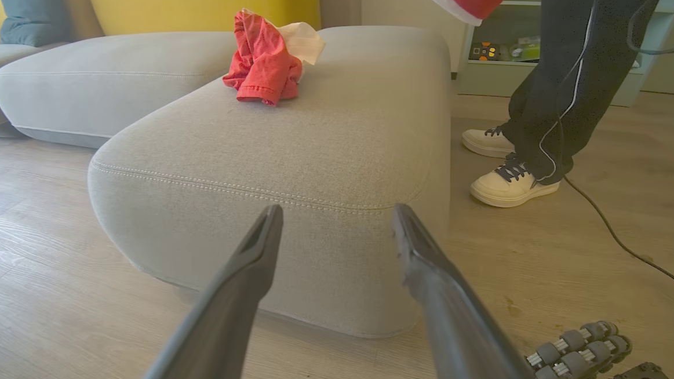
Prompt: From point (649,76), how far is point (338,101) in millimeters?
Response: 1812

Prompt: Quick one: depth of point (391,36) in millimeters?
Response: 827

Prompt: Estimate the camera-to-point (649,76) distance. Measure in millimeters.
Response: 1274

